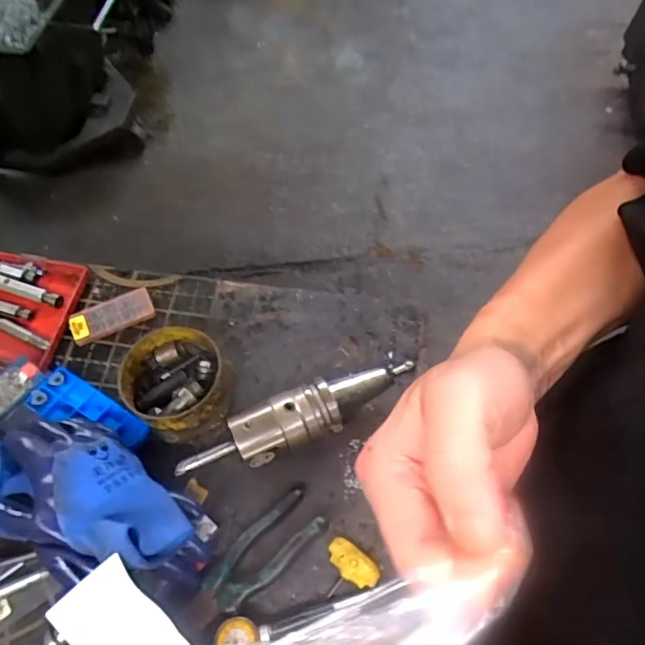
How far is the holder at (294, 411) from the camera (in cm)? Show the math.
Edges: (175, 472), (414, 364)
Physical span ≈ 28.6 cm
Span in the image = √((414 − 175)² + (472 − 364)²) = 262 px
Focal length ≈ 530 px
Distance from the camera = focal length × physical span ÷ span in the image = 530 × 28.6 ÷ 262 = 57.9 cm
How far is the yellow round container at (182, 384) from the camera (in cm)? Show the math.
Edges: (174, 326), (174, 442)
Physical span ≈ 13.0 cm
Span in the image = 442 − 326 = 116 px
Distance from the camera = focal length × physical span ÷ span in the image = 530 × 13.0 ÷ 116 = 59.4 cm
